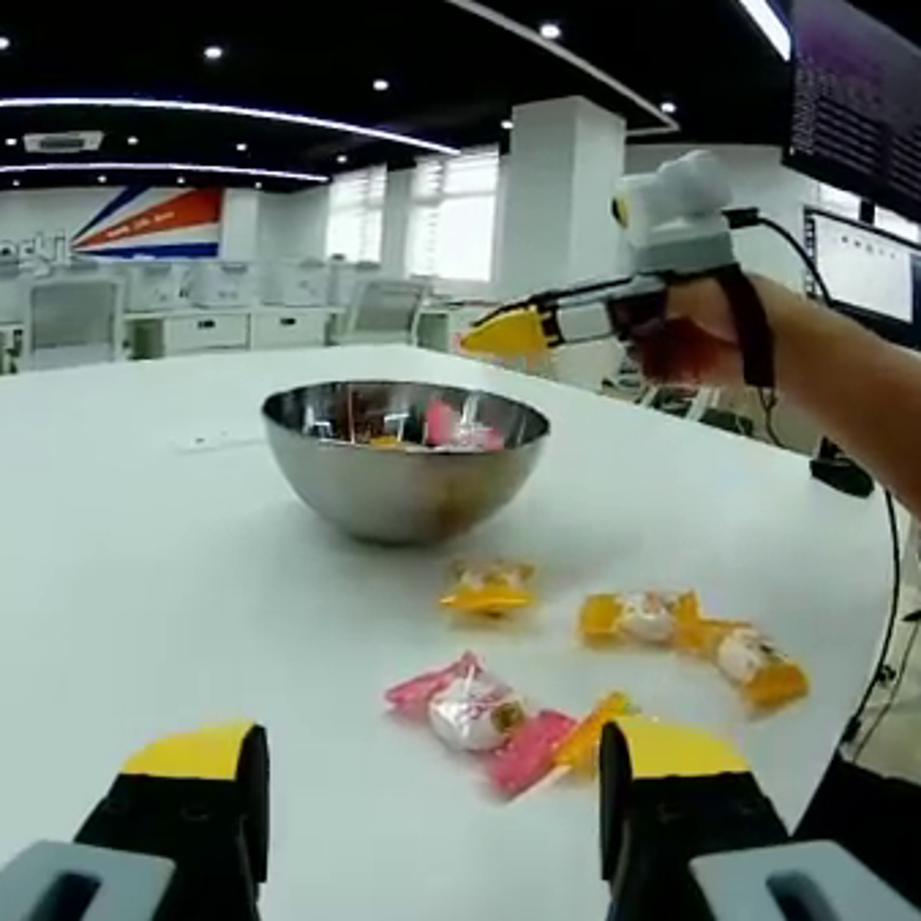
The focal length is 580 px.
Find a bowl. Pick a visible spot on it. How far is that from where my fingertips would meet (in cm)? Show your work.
Where the fingertips would meet: at (423, 676), depth ≈ 12.4 cm
Bowl: at (391, 491), depth ≈ 32.2 cm
Forward = object depth − fingertip depth = 32.2 − 12.4 = 19.8 cm
Right of the fingertips ≈ -2.2 cm
Down from the fingertips ≈ -2.9 cm
Straight-line distance = √(forward² + right² + down²) = √(19.8² + (-2.2)² + (-2.9)²) = 20.1 cm
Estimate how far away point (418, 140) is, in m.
5.40
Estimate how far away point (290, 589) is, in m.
0.33
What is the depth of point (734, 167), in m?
4.13
